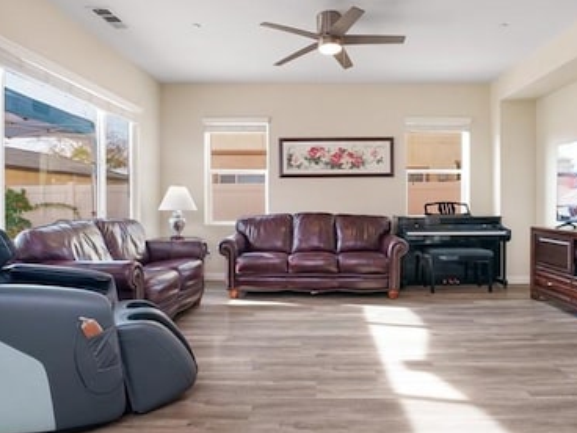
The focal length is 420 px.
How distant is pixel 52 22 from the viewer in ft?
11.3

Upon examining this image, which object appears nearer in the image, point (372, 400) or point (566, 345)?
point (372, 400)

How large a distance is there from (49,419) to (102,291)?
2.31 ft

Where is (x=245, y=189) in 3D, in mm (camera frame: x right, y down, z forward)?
(-567, -384, 5778)

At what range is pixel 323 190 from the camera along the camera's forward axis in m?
5.55

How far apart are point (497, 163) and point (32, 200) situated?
5035 millimetres

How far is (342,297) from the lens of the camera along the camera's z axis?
4.52m

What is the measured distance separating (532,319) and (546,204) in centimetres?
195

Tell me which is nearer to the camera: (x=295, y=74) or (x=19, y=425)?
(x=19, y=425)

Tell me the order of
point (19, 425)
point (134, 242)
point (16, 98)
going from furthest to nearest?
point (134, 242) > point (16, 98) > point (19, 425)

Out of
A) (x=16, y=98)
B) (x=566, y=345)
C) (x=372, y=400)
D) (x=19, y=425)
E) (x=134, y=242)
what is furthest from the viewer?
(x=134, y=242)

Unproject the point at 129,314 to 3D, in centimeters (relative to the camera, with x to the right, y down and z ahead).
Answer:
(-81, 50, 223)

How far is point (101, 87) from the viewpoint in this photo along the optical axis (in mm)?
4138

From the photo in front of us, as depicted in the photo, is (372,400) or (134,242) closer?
(372,400)

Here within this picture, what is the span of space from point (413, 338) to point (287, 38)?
2.83 m

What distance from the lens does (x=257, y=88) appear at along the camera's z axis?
5.50 m

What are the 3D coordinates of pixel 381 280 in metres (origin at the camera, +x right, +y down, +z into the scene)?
(1.03, 0.69, 4.48)

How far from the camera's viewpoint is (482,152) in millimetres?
5306

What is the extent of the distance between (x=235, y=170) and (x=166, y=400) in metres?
3.96

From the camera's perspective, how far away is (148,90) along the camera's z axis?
17.2 feet

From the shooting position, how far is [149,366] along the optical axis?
2.08 metres

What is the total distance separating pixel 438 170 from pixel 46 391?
5108 mm

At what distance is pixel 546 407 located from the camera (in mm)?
1977
